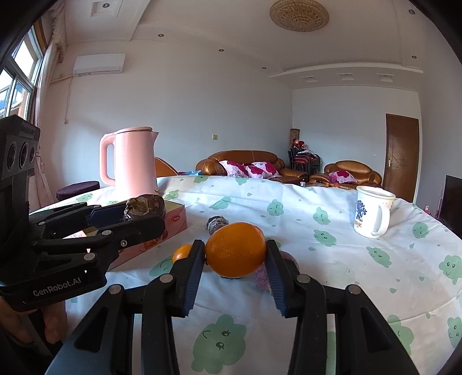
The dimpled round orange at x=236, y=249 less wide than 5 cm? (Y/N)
Y
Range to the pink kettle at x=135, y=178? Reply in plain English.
The camera is separated from the pink kettle at x=135, y=178 by 17.6 in.
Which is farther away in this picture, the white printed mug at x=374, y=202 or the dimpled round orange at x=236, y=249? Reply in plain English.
Checking the white printed mug at x=374, y=202 against the dimpled round orange at x=236, y=249, the farther from the camera turns out to be the white printed mug.
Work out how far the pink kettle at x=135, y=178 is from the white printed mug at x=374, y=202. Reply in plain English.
A string stretched from the pink kettle at x=135, y=178 to the white printed mug at x=374, y=202 would measure 23.1 in.
